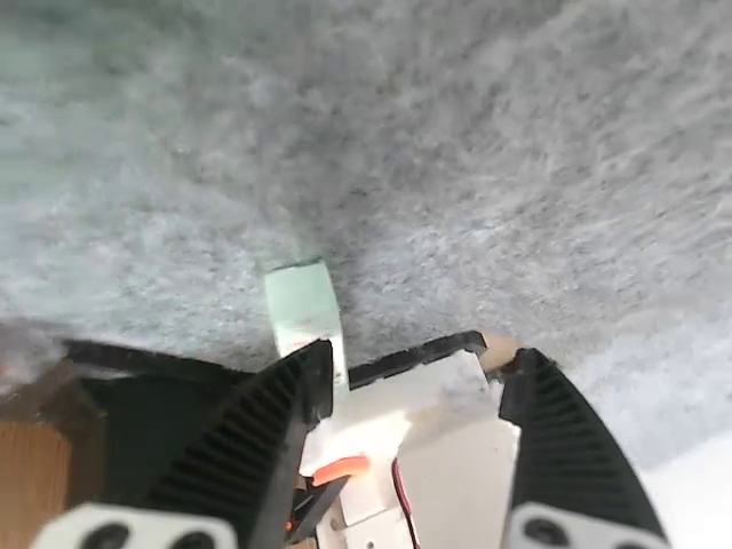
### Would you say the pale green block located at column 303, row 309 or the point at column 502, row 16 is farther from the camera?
the pale green block located at column 303, row 309

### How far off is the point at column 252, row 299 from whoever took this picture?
5.2 inches

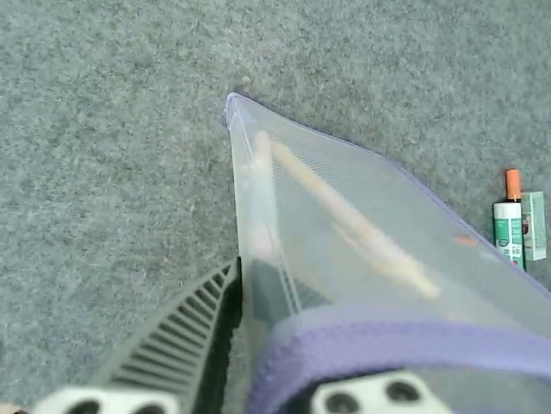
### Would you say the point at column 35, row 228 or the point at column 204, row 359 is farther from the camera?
the point at column 35, row 228

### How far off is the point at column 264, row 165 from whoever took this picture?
8.4 inches

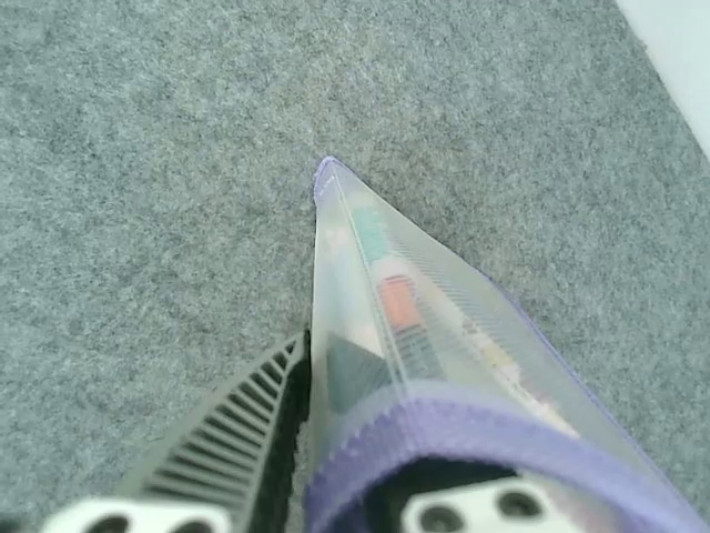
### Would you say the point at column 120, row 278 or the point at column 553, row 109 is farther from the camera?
the point at column 553, row 109

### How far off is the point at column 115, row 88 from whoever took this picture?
9.3 inches

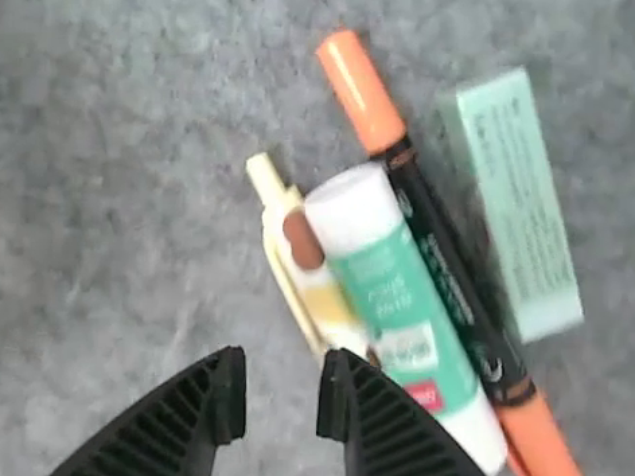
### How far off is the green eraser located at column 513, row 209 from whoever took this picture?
5.7 inches

